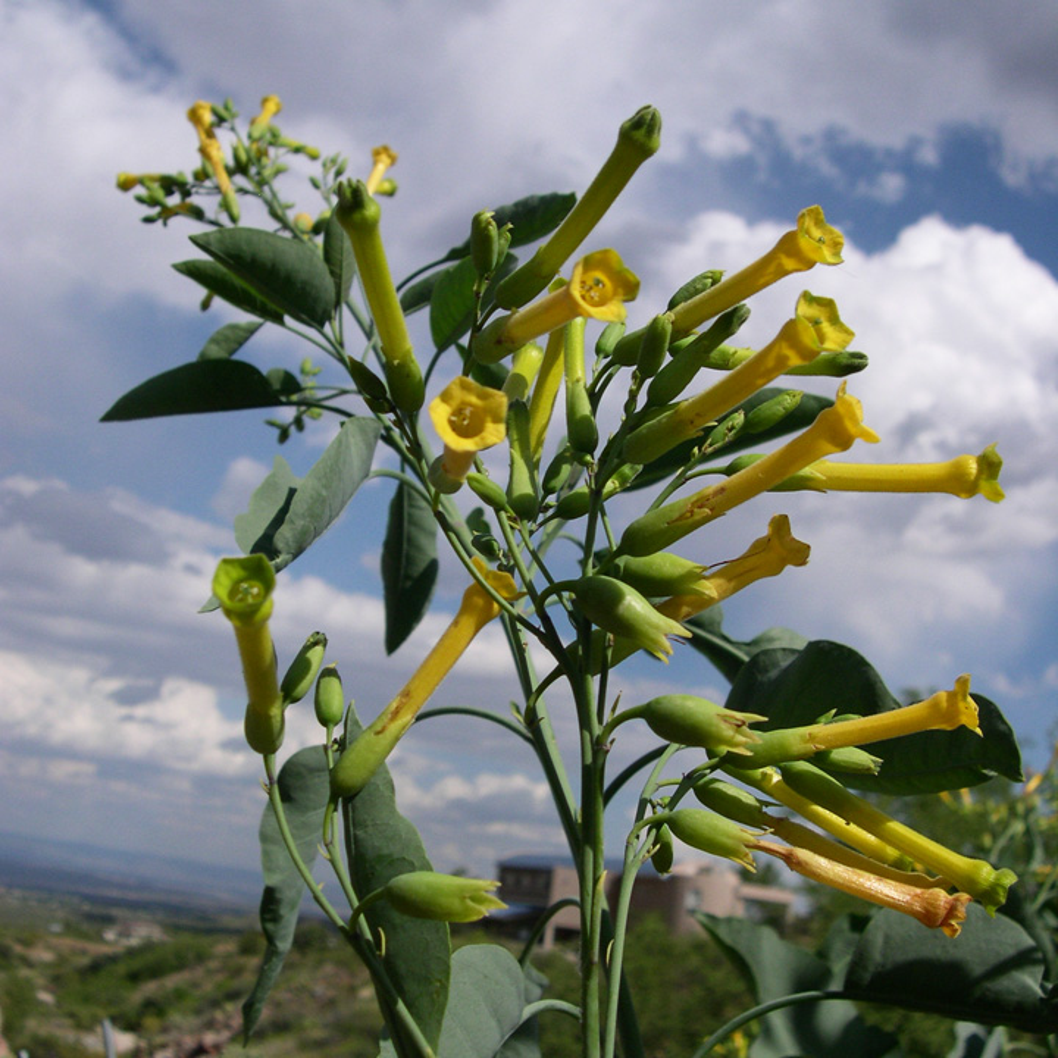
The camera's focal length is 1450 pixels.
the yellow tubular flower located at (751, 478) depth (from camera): 0.22 metres
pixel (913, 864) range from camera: 0.22 metres
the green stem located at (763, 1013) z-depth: 0.23 metres
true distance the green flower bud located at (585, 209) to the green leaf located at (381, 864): 0.11 metres
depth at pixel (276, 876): 0.25 metres
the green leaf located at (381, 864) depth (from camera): 0.20 metres
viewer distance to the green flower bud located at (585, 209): 0.23 metres
